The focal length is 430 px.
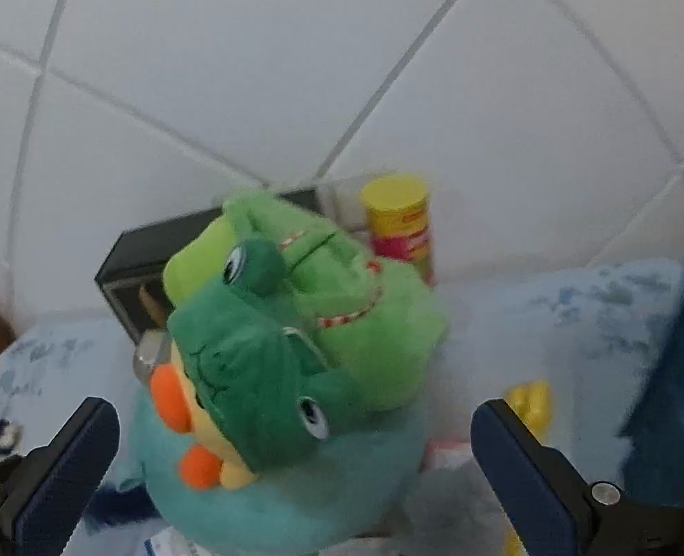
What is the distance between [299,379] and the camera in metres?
0.233

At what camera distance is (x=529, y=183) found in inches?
21.14

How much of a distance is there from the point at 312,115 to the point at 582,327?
1.448ft

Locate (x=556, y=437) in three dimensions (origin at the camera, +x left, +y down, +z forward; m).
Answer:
(-0.232, 0.167, 0.390)

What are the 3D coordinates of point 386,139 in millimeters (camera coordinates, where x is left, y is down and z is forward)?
(-59, -174, 517)

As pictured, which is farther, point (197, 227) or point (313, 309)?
point (197, 227)

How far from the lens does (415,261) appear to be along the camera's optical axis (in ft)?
1.507

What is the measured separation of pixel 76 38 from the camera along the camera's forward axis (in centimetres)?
42.5

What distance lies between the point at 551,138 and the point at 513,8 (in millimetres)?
176

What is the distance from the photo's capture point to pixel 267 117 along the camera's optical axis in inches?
19.87

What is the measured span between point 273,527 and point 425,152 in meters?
0.455

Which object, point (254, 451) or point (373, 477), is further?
point (373, 477)

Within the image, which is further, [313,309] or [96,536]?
[96,536]

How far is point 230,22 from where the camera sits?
1.402ft

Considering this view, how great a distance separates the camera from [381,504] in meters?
0.307

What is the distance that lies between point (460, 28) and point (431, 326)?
34.7 cm

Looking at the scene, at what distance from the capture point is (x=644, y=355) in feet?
1.432

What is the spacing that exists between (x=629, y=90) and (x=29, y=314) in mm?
1189

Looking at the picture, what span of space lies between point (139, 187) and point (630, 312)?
729mm

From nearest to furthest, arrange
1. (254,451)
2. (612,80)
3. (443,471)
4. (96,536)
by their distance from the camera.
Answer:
(254,451) < (443,471) < (96,536) < (612,80)

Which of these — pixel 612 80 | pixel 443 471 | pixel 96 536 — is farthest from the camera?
pixel 612 80

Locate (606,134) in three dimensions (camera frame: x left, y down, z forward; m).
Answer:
(-0.371, -0.193, 0.481)

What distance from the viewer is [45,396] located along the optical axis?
55.8cm
